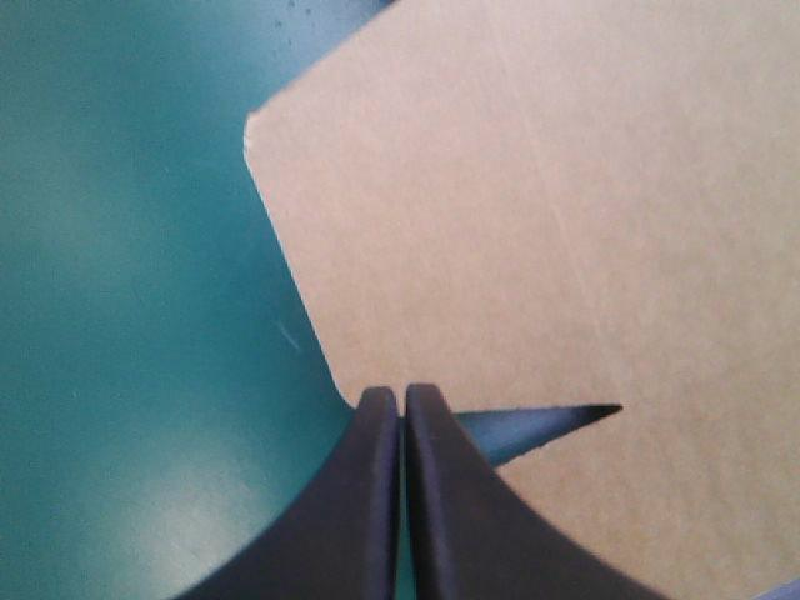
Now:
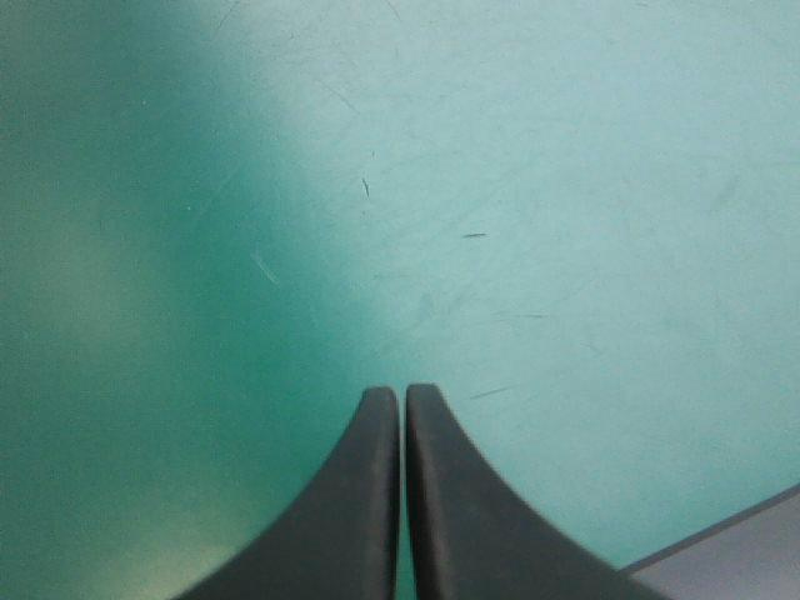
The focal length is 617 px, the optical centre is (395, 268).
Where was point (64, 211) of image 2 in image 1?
[104, 285]
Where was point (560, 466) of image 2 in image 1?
hidden
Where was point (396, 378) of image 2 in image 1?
hidden
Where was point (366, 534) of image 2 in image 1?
on the gripper
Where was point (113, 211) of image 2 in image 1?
[149, 287]
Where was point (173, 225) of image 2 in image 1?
[204, 302]
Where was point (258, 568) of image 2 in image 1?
on the gripper
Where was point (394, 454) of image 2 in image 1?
on the gripper
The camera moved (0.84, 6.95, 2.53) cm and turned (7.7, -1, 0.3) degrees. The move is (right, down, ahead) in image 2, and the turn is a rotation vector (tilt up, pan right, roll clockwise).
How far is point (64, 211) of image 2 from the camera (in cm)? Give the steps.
In image 1: (104, 285)
Lens distortion: small
Without the rotation = (104, 285) rotated by (-7.7, 1, -0.3) degrees = (114, 370)
Parallax in y = 370 - 211 = 159 px
Pixels from centre = 370 - 268 = 102 px
Depth = (focal length * move down - pixels from centre * move ahead) / parallax = (617 * 6.95 - 102 * 2.53) / 159 = (4288.15 - 258.06) / 159 = 4030.09 / 159 = 25.3 cm
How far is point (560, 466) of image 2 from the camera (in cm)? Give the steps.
In image 1: hidden, so can't triangulate
Depth: about 21.1 cm
